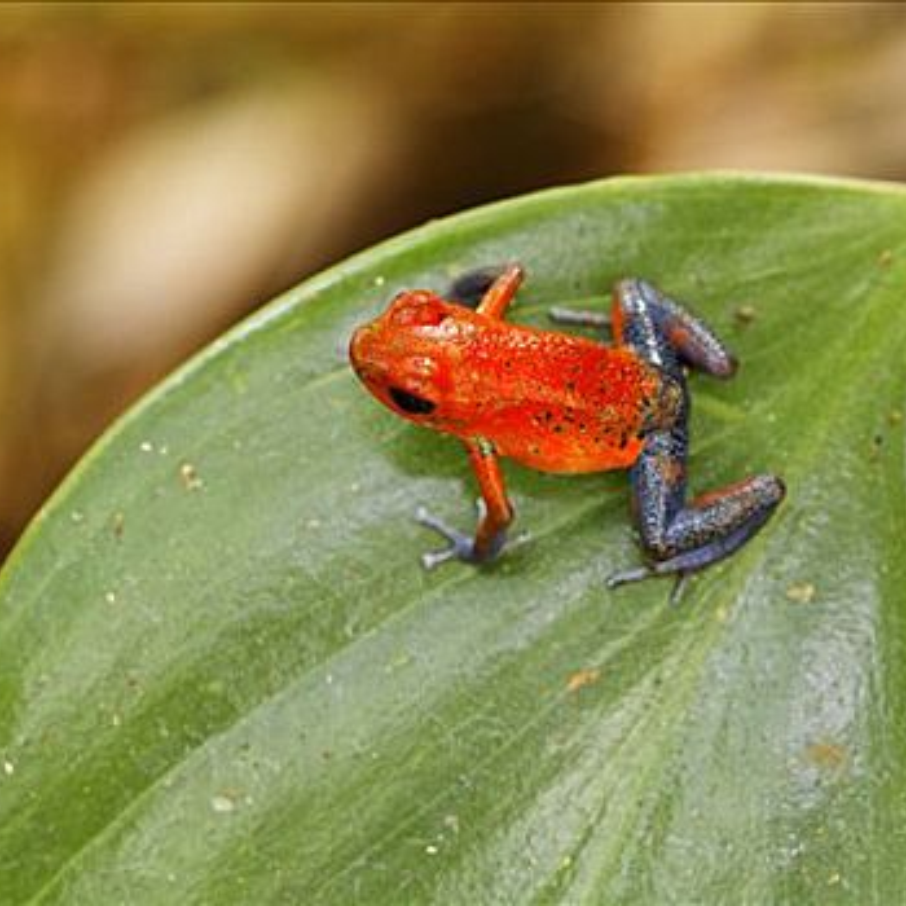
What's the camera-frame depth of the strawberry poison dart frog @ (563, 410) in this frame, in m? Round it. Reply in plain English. The distance between the lens and the strawberry poison dart frog @ (563, 410) is 0.18 meters.
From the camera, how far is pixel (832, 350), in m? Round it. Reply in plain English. Along the camera's viewing axis, pixel (832, 350) is 0.18 meters out.
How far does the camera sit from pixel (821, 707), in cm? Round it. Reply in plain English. The camera sees pixel (821, 707) at a depth of 18 centimeters.
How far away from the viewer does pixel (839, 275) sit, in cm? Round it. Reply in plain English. The z-distance from the camera to pixel (839, 275) is 18 centimeters.
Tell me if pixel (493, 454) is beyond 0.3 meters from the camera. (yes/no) No.
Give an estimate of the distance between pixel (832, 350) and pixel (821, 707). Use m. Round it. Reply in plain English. Pixel (832, 350) and pixel (821, 707) sit about 0.02 meters from each other.
